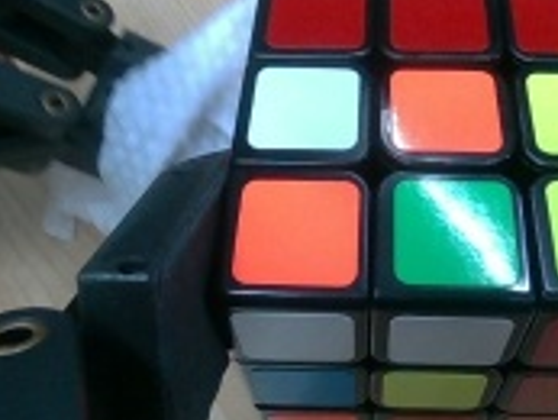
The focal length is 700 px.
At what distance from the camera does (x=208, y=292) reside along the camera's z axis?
83 millimetres

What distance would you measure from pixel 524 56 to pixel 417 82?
0.016m

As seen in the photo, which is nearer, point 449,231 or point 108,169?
point 449,231

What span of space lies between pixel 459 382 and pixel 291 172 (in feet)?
0.119

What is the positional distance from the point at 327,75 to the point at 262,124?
1.1 centimetres

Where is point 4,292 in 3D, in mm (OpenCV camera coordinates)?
(-72, 22, 197)

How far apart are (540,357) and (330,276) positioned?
0.097 feet

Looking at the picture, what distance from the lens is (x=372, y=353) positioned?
8.8cm

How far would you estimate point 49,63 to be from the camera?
0.531 ft

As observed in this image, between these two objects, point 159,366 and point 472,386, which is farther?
point 472,386

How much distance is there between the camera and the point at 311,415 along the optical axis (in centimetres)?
10.6

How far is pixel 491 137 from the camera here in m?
0.086

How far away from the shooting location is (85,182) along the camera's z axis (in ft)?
0.507

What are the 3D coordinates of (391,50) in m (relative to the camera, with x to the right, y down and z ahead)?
(0.016, -0.022, 0.094)

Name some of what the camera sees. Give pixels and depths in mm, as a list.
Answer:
- crumpled white wipe (149, 134): 148 mm
- scrambled puzzle cube (443, 166): 85 mm

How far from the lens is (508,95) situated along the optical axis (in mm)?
90

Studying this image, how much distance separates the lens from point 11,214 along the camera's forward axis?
0.698 feet

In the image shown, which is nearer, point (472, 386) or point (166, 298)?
point (166, 298)
